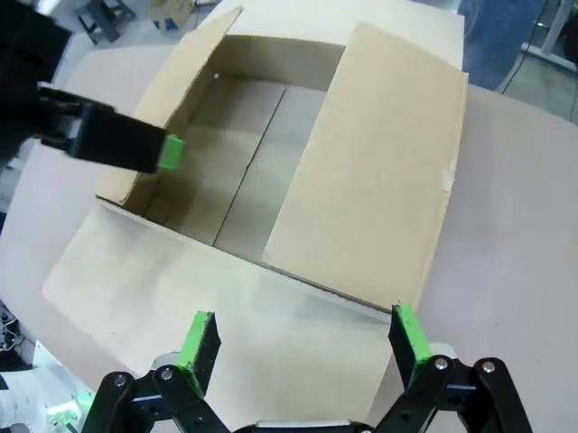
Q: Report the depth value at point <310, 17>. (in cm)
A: Maybe 33.8 cm.
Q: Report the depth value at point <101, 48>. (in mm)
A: Estimated at 1931 mm.
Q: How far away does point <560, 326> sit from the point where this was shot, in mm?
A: 274 mm or so.
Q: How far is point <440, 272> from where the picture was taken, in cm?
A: That's 32.7 cm.
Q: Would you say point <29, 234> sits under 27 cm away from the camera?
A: no
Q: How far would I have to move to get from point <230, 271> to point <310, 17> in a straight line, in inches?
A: Close to 12.1 in.
